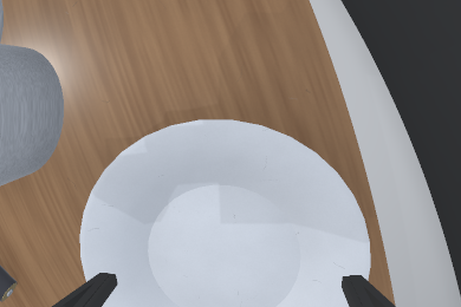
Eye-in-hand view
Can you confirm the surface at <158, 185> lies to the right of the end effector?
No.
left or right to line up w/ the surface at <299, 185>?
Right, that's it.
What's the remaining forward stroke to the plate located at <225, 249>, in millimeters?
That'd be 45 mm.
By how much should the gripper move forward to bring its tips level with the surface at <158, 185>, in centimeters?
Approx. 3.9 cm.
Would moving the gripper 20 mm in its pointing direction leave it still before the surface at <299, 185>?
Yes.
